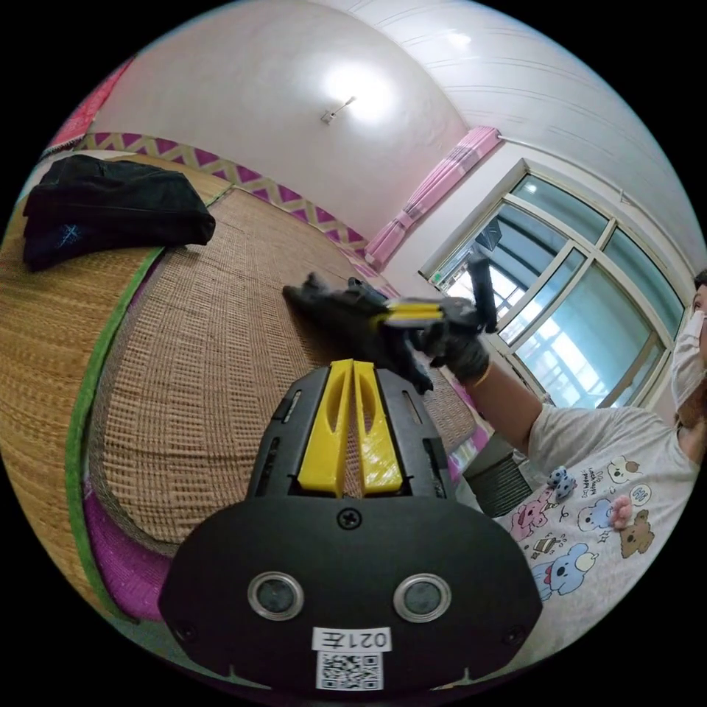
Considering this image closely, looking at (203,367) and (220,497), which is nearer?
(220,497)

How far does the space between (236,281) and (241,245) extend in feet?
0.795

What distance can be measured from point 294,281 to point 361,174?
6.002 ft

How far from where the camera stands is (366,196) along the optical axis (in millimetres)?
1746

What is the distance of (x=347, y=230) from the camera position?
201.7cm

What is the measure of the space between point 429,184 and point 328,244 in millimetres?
1384

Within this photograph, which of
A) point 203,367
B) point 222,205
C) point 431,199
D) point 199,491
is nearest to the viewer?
point 199,491

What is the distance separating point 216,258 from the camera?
16.25 inches

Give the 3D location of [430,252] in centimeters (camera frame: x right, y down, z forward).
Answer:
(71.4, -104.7, 180.4)

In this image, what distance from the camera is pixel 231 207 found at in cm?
75.9

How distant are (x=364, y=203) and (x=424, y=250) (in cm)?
81.2

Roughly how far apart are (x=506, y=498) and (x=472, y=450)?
0.995 meters

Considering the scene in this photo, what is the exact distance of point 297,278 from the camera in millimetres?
648

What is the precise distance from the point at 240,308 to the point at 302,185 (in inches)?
73.56

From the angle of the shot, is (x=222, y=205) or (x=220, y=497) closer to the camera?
(x=220, y=497)

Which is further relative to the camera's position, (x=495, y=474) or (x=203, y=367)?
(x=495, y=474)

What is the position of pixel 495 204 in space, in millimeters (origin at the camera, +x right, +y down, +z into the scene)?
(1392, -1568, 1450)

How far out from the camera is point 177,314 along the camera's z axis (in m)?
0.255

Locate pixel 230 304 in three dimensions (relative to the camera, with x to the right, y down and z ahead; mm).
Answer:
(-254, -110, 361)

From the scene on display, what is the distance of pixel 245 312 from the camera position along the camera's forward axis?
378 millimetres

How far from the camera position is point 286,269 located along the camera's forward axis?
25.13 inches

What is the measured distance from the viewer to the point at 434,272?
187.4cm

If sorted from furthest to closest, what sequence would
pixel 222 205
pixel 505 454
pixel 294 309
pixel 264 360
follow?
pixel 505 454
pixel 222 205
pixel 294 309
pixel 264 360
